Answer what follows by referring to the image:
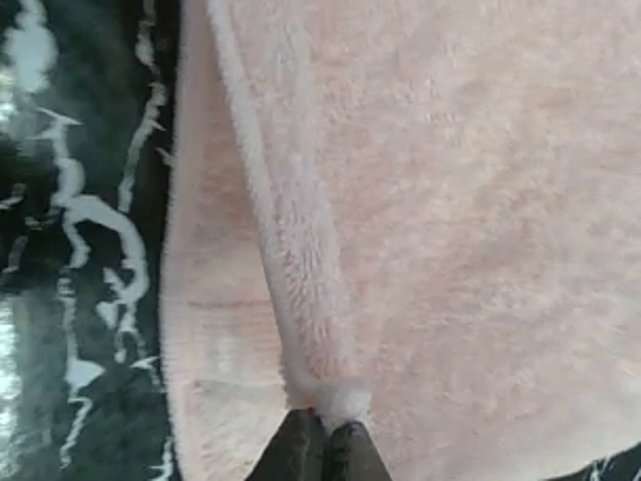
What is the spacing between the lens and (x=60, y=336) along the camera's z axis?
0.603 ft

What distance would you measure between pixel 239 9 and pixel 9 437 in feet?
0.350

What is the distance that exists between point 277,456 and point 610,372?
15.3 cm

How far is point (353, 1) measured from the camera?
19.1cm

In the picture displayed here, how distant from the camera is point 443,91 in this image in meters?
0.205

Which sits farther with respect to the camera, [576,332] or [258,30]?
[576,332]

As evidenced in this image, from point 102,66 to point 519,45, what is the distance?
104 mm

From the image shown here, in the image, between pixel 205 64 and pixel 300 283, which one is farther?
pixel 205 64

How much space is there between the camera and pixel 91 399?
19.2 cm

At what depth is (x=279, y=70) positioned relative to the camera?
0.179 metres

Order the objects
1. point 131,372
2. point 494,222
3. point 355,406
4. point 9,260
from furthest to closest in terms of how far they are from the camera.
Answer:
point 494,222 → point 131,372 → point 9,260 → point 355,406

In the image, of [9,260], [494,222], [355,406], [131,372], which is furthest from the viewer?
[494,222]

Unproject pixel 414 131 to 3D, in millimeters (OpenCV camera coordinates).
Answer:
(23, -26, 203)

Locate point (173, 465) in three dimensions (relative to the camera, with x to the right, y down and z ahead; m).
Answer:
(-0.038, 0.058, 0.208)

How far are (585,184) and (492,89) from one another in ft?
0.133

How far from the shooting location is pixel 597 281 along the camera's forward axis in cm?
23.1

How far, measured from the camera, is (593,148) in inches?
9.00

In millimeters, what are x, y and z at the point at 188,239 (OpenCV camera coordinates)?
(-30, 0, 192)

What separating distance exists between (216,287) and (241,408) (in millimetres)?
33

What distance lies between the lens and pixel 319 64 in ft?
0.619

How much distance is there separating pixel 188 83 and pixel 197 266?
0.136 feet

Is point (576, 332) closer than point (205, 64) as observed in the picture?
No

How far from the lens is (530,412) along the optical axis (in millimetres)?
224
